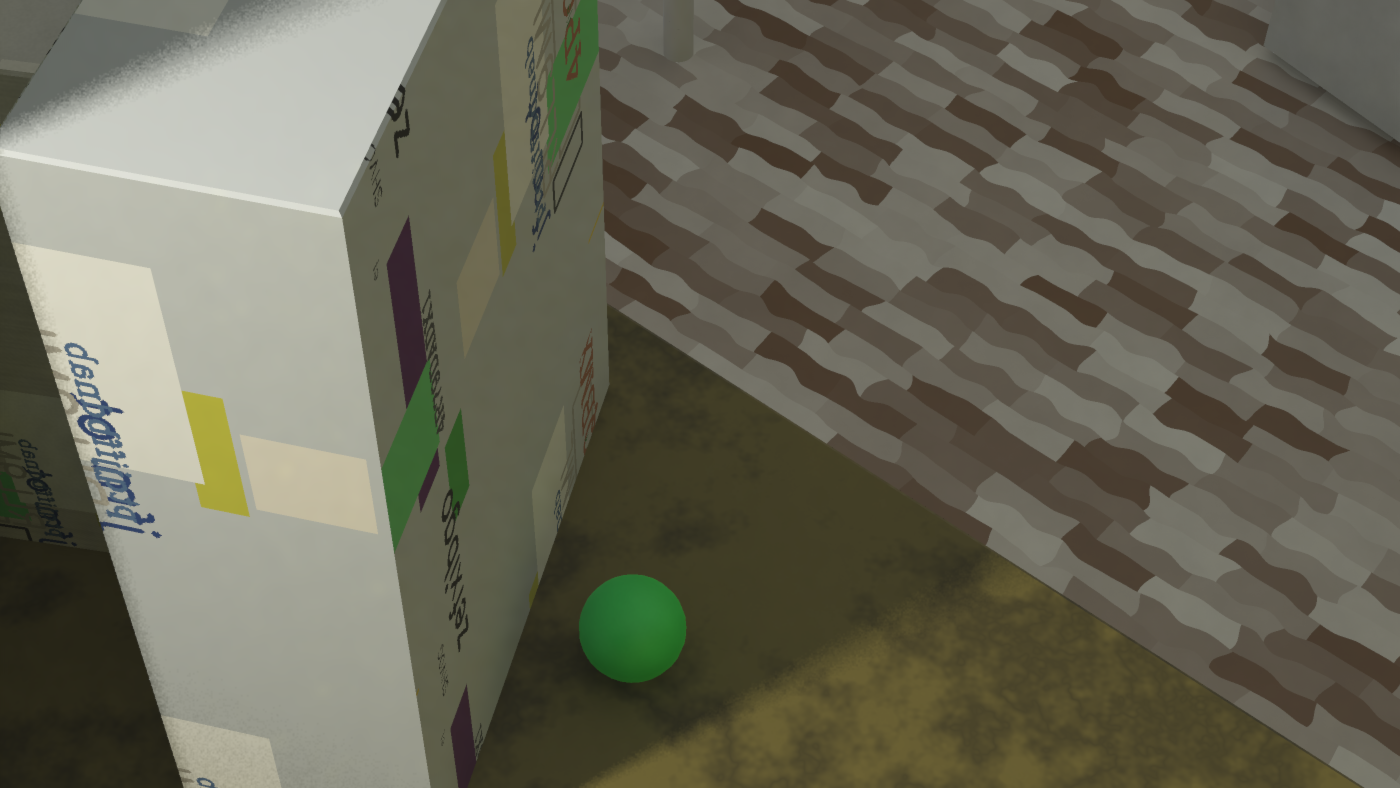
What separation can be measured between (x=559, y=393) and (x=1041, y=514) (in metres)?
1.222

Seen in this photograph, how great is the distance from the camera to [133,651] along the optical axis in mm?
593

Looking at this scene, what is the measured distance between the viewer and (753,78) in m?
2.089

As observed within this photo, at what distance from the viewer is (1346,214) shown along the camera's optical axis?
78.07 inches

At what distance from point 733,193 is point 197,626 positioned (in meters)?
1.518

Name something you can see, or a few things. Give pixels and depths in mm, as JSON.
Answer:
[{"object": "ball", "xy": [632, 628], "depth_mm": 569}]

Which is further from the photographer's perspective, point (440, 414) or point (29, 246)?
point (440, 414)

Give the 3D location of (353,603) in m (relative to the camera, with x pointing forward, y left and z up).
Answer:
(0.476, 0.072, -0.044)

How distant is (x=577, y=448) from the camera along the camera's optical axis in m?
0.624

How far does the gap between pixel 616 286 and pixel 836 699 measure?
4.425 feet

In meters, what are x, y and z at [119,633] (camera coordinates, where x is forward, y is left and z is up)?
(0.596, 0.152, -0.063)

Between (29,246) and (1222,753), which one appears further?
(1222,753)

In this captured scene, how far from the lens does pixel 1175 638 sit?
1694mm

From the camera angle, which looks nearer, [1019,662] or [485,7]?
[485,7]

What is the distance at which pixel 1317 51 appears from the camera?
6.751 feet

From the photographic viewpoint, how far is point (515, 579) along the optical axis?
0.576m

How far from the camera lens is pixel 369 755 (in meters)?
0.523

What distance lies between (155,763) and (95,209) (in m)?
0.215
